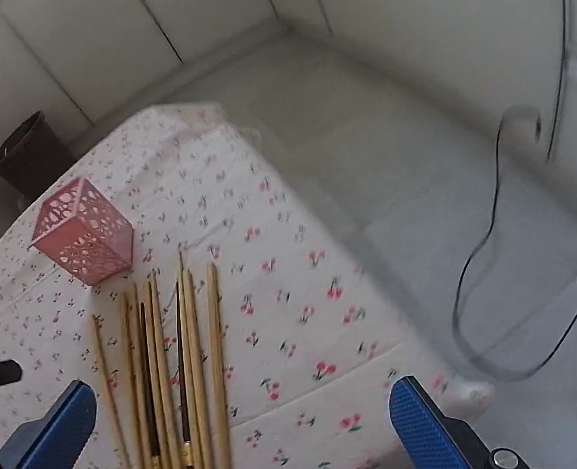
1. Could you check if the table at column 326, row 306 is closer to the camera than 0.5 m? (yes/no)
Yes.
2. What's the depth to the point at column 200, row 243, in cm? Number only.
37.1
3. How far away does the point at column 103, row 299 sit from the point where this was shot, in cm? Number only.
37.3
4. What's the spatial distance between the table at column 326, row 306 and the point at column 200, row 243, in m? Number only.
0.157
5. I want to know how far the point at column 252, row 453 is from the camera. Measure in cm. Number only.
22.7
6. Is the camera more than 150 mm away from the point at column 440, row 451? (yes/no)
No.
